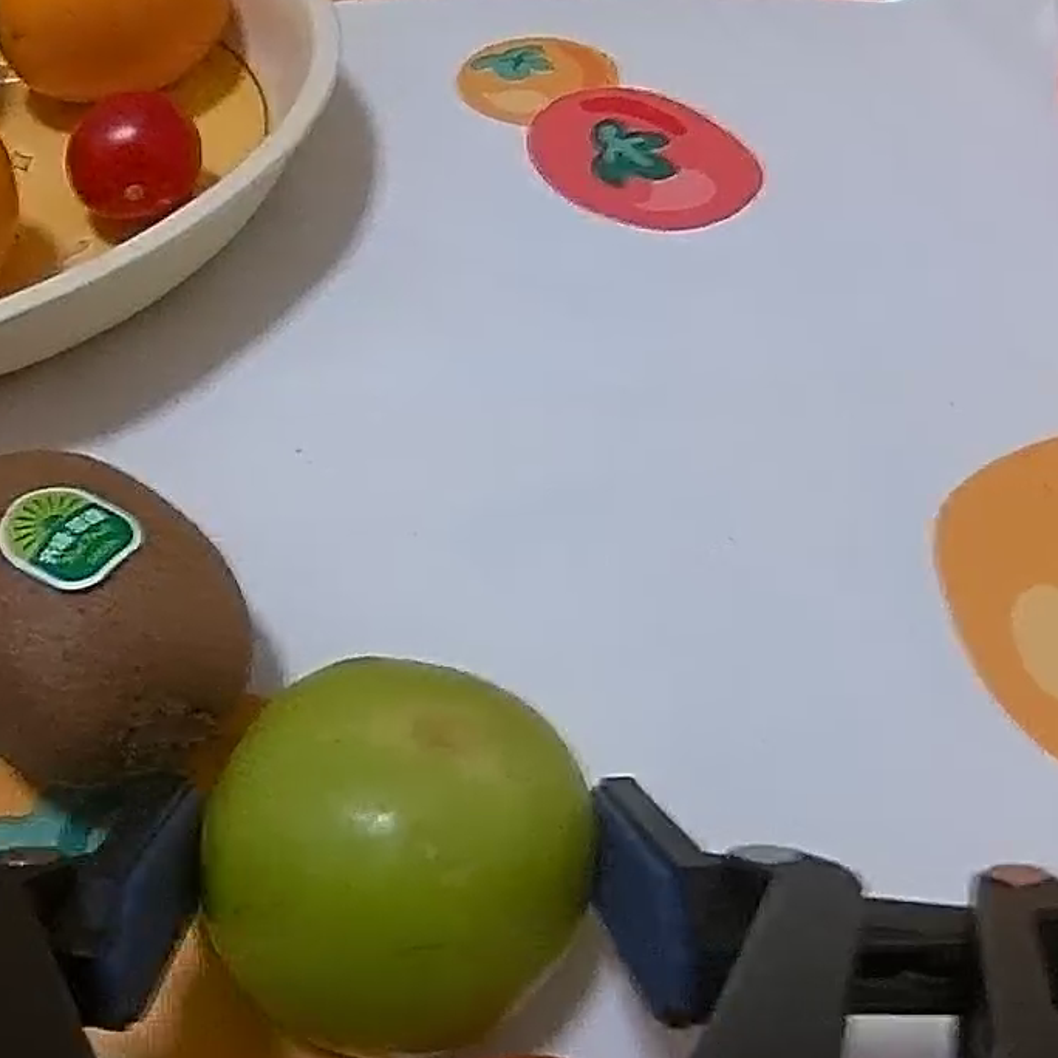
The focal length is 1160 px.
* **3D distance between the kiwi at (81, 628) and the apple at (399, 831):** 0.06 meters
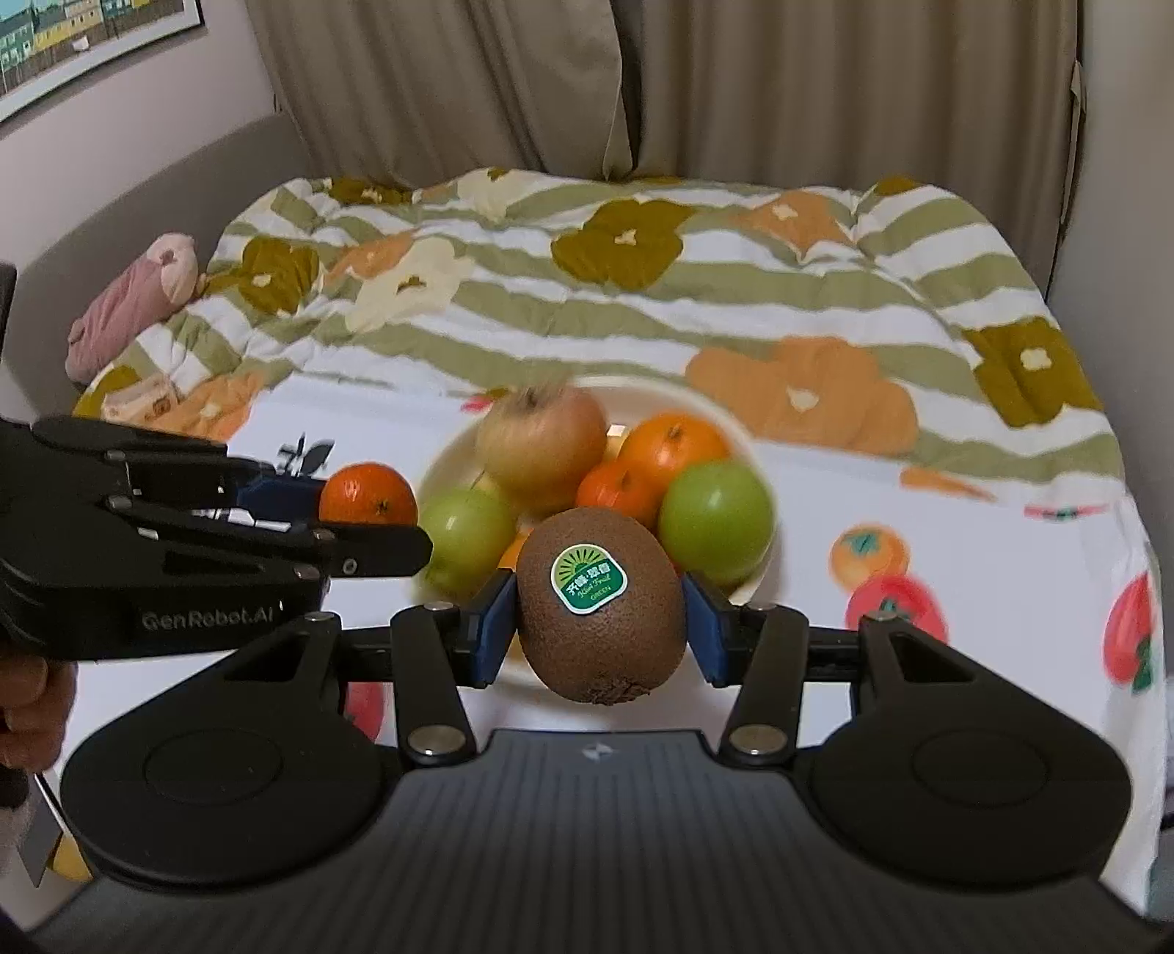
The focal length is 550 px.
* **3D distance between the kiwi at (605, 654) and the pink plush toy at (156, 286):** 1.22 meters
